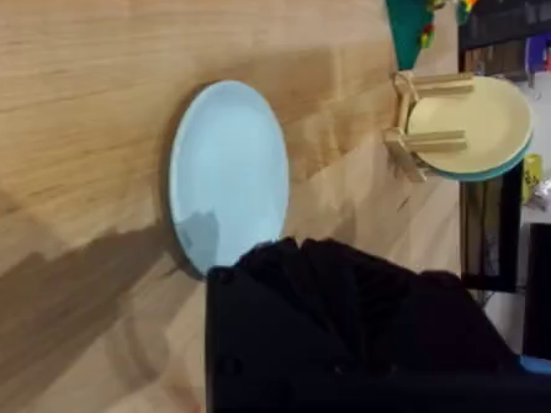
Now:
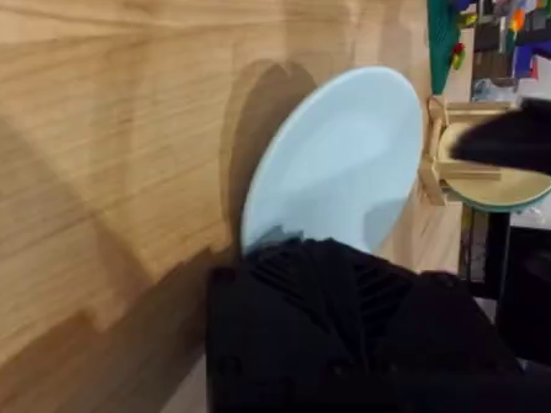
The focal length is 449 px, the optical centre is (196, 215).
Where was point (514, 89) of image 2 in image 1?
[530, 83]
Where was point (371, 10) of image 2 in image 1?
out of view
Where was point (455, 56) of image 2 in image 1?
[424, 35]
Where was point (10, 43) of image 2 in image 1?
out of view
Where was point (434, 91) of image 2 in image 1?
[401, 67]
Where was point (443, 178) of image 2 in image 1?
[413, 150]
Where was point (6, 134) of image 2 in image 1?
out of view
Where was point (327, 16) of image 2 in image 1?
out of view
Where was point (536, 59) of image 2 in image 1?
out of view
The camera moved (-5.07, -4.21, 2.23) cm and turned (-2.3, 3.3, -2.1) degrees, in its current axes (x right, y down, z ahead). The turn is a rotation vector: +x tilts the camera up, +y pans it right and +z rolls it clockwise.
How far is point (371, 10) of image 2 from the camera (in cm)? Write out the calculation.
Match in image 1: out of view, so can't triangulate
Depth ~ 29.7 cm
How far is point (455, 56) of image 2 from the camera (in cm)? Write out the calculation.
Match in image 1: (424, 35)
Lens distortion: small
Without the rotation = (424, 35) rotated by (2.3, -3.3, 2.1) degrees = (402, 27)
Disparity in x = 402 - 455 = -53 px
Pixels from centre = 402 - 196 = 206 px
Depth = (focal length * move right - pixels from centre * move ahead) / disparity = (449 * (-5.07) - 206 * 2.23) / (-53) = (-2276.43 - 459.38) / (-53) = -2735.81 / (-53) = 51.6 cm
